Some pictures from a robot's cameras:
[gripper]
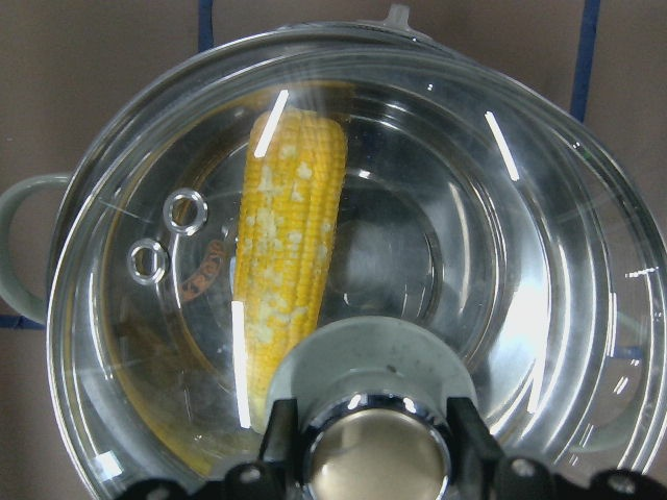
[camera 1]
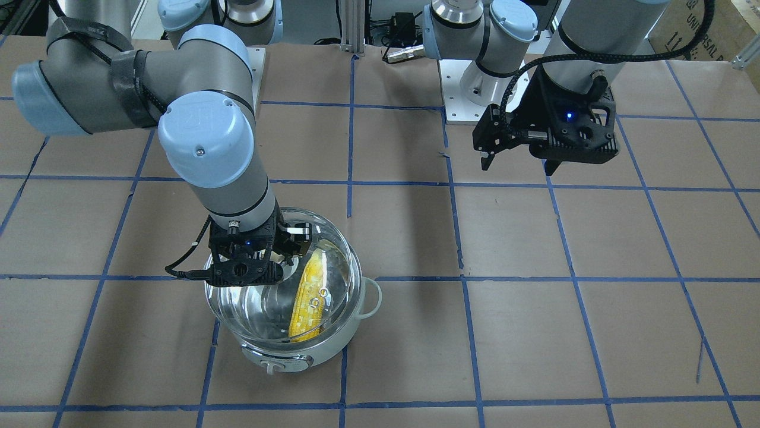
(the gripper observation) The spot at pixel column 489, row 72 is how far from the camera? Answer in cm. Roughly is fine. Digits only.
18
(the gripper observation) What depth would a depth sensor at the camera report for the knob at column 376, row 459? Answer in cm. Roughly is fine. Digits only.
13
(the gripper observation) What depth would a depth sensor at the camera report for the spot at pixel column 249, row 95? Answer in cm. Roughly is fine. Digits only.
20
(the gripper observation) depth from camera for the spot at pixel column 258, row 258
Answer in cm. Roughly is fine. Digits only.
24
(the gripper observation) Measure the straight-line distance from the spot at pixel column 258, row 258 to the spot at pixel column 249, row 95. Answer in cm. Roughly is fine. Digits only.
8
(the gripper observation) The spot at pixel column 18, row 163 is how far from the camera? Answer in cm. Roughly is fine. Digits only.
33
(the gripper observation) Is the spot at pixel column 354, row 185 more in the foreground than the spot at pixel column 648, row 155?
Yes
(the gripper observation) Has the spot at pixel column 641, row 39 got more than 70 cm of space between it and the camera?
No
